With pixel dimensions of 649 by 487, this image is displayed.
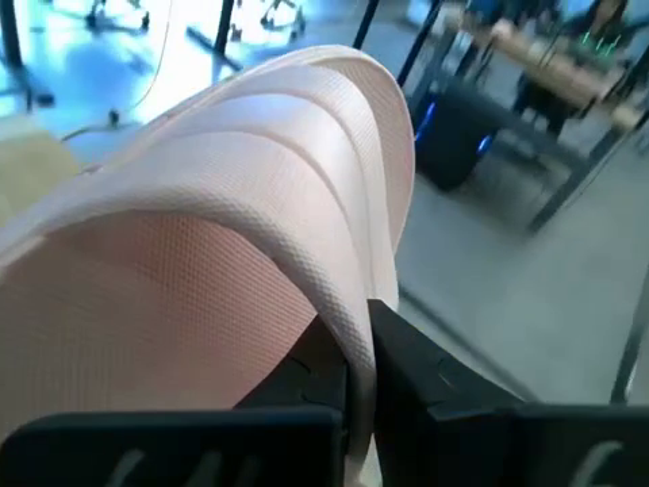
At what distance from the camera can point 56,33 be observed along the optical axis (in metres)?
2.69

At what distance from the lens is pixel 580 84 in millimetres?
2408

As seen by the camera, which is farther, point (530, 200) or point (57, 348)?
point (530, 200)

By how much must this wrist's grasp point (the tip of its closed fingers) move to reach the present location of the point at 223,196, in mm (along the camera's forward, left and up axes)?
(-35, 26, 27)

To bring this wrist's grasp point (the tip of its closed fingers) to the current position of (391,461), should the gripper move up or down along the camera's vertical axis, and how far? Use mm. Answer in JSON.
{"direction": "down", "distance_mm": 19}

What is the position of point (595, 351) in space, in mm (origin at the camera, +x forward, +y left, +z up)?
(2274, -1400, -556)

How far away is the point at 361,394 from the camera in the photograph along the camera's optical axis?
3.10 inches

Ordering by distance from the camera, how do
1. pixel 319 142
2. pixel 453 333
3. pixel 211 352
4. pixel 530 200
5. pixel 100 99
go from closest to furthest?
pixel 319 142 < pixel 211 352 < pixel 453 333 < pixel 100 99 < pixel 530 200

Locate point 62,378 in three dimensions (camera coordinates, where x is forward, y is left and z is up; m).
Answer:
(0.119, 0.072, -0.037)

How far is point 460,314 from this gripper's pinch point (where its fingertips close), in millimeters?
2124

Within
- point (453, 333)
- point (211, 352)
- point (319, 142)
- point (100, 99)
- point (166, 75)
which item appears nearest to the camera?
point (319, 142)

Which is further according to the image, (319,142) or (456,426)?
(319,142)

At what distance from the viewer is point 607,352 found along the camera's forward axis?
2302mm

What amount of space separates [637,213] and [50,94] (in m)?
4.32

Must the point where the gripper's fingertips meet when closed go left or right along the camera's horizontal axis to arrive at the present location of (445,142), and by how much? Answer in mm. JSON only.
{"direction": "right", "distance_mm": 760}

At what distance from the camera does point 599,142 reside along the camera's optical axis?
8.397 ft

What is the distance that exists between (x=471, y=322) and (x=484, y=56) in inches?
71.93

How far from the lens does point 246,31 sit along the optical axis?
3619 mm

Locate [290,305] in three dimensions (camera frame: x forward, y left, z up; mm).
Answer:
(150, 12, -21)

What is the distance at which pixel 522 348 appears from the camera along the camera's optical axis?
2097 millimetres

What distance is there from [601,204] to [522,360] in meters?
2.17

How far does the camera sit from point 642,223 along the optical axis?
3.56 metres

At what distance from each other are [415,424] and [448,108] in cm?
294.0

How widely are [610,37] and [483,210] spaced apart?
1472 mm

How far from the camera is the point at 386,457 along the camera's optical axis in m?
0.08

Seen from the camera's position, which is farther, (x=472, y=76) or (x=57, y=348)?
(x=472, y=76)

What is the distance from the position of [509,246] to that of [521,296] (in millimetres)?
413
